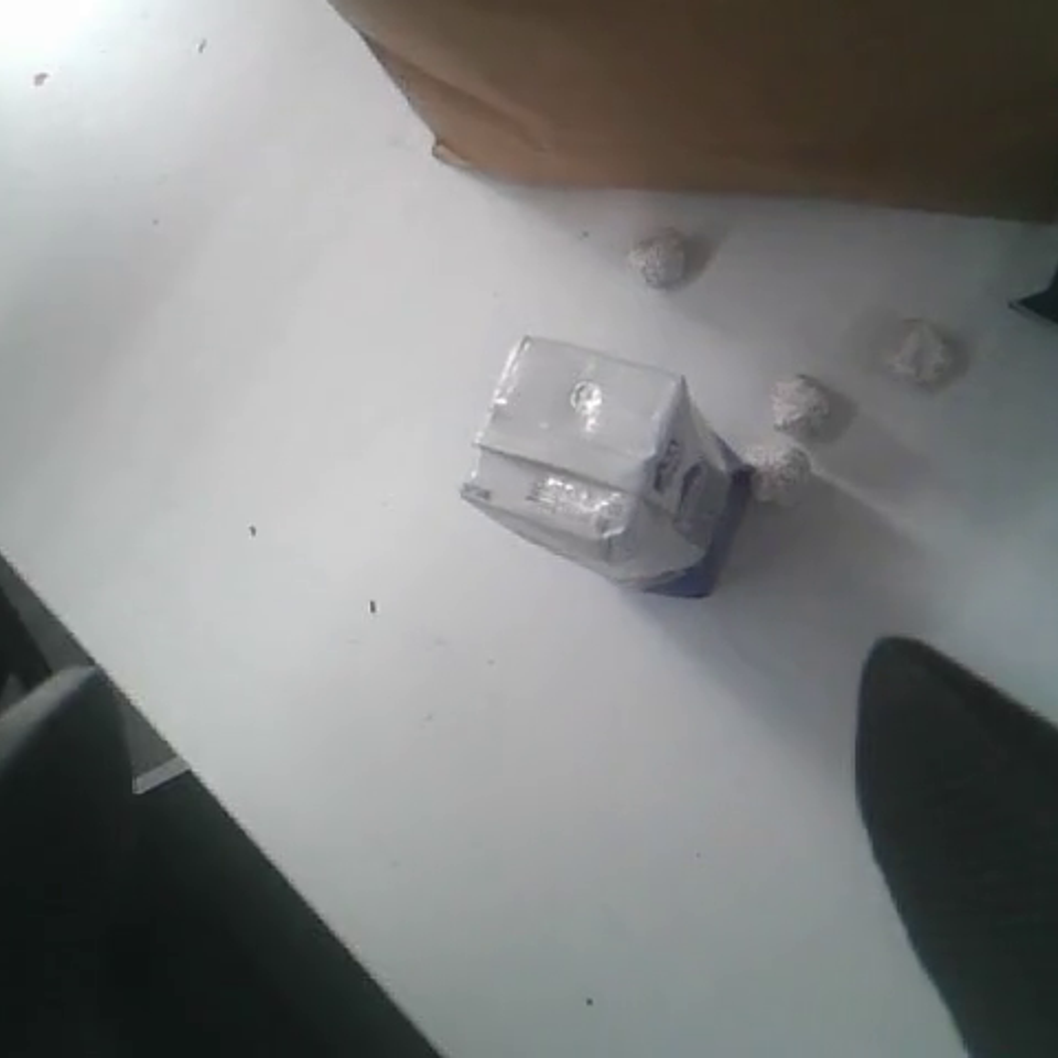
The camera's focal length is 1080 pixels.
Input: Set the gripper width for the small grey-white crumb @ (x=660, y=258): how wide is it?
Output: 1.9 cm
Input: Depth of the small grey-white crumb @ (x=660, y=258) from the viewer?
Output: 37.0 cm
